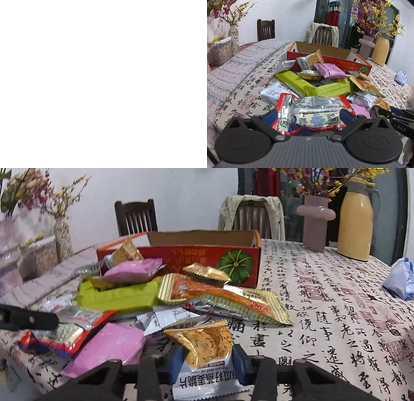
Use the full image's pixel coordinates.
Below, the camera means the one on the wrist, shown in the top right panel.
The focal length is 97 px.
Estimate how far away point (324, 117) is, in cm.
15.2
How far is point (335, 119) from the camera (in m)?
0.15
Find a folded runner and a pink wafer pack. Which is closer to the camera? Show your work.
Folded runner: pixel (239, 65), depth ≈ 32.2 cm
Pink wafer pack: pixel (328, 71), depth ≈ 23.6 cm
Compare the depths: 23.6 < 32.2
Answer: pink wafer pack
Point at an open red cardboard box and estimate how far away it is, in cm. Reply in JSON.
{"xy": [336, 62], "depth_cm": 31.0}
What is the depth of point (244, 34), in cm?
60.0
